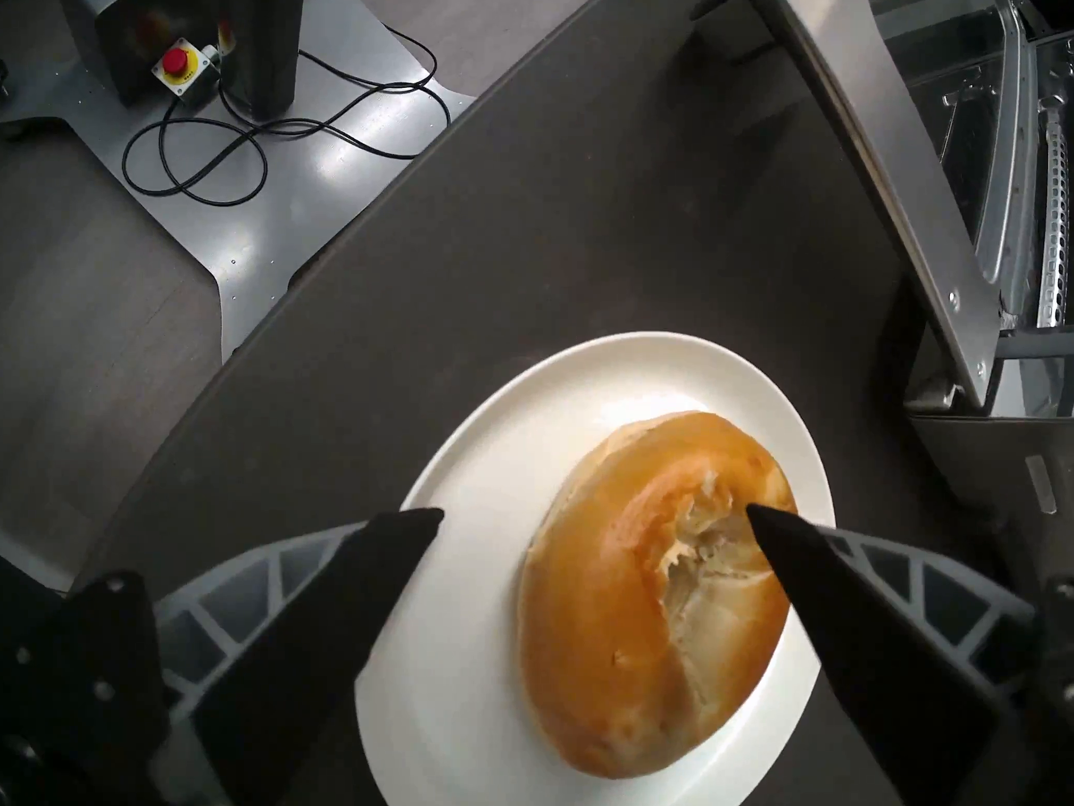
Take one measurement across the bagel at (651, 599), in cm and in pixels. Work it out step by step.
Actual span ≈ 10.1 cm
Edges: (563, 758), (745, 433)
Span in pixels = √((745 - 563)² + (758 - 433)²) = 372 px
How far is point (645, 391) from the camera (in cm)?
16.7
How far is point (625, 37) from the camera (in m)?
0.180
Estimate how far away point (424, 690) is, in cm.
12.5
